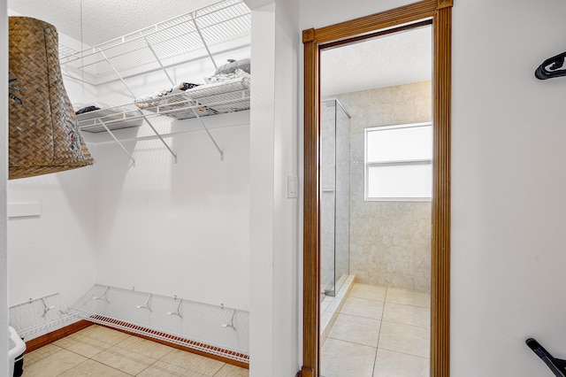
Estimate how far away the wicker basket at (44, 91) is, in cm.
48.1
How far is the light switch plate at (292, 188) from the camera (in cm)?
148.6
